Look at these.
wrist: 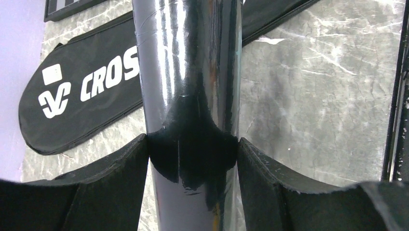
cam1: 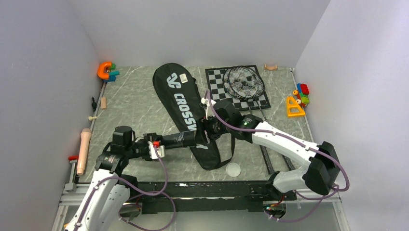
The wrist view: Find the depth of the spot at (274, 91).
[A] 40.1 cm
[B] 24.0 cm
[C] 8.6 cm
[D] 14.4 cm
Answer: B
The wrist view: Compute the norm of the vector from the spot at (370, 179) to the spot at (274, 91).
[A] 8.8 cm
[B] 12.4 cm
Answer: B
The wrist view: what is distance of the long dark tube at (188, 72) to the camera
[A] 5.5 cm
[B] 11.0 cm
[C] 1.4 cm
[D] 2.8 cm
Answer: B
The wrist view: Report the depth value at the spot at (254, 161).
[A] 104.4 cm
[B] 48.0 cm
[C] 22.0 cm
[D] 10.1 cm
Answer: D
